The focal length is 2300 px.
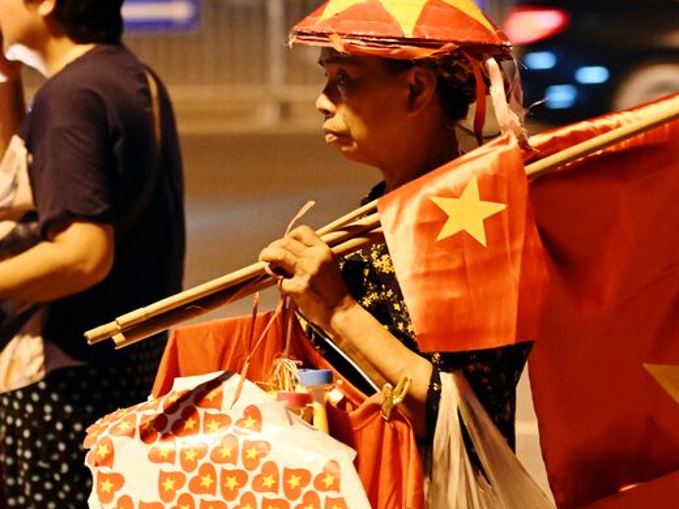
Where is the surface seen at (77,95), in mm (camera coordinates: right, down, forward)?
(-469, -284, 4125)

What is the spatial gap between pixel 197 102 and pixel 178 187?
51.2 feet

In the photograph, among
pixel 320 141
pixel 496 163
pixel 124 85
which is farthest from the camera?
pixel 320 141

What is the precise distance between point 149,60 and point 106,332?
54.3 feet

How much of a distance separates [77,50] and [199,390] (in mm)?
1279

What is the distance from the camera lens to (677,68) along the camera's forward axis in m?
16.0

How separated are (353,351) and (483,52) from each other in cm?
47

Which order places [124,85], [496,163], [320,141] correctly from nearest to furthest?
[496,163] < [124,85] < [320,141]

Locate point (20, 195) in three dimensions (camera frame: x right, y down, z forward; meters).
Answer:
(-0.59, -0.11, 4.26)

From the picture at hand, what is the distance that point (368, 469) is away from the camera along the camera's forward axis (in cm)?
315

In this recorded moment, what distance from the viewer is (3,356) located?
4.34 metres

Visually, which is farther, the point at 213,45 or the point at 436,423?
the point at 213,45

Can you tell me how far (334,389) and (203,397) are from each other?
187 millimetres

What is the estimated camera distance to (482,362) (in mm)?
3287

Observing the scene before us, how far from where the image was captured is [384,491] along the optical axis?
3126mm

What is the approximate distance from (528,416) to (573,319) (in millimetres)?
5189

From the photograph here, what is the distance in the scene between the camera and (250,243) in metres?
12.3

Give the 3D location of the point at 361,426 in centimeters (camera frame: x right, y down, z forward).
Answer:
(3, 24, 317)

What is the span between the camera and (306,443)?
309 centimetres

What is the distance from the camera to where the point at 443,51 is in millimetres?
3250

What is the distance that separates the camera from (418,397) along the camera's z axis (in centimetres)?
323

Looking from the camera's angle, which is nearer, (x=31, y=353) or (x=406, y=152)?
(x=406, y=152)

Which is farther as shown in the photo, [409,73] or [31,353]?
[31,353]
